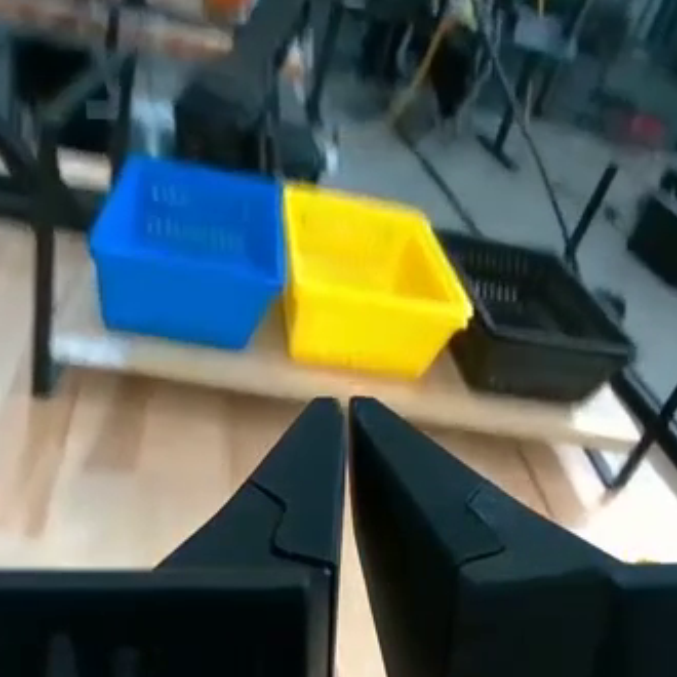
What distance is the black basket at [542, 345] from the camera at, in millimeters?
~422 mm
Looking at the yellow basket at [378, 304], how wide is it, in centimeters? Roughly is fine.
~12 cm
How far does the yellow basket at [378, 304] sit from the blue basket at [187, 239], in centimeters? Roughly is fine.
~19 cm
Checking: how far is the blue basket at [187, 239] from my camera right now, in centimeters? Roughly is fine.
~52 cm
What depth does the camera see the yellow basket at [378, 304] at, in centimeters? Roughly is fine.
~40 cm
